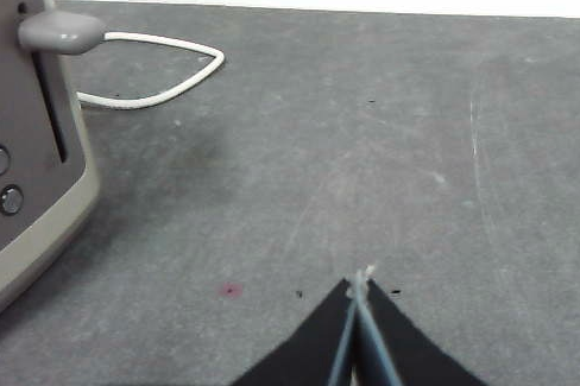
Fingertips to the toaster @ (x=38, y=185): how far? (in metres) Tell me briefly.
About 0.20 metres straight-line.
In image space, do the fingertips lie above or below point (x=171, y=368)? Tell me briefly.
The fingertips appear above point (x=171, y=368) in the frame.
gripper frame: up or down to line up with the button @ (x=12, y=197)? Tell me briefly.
You'd move down.
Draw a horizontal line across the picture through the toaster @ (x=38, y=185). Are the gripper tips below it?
Yes.
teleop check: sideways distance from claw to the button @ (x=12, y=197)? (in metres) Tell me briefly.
Close to 0.16 metres left.
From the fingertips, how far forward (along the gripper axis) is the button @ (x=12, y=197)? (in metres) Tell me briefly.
Something like 0.11 metres.
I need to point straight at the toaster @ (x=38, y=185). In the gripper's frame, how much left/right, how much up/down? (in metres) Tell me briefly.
It's 0.16 metres left and 0.02 metres down.
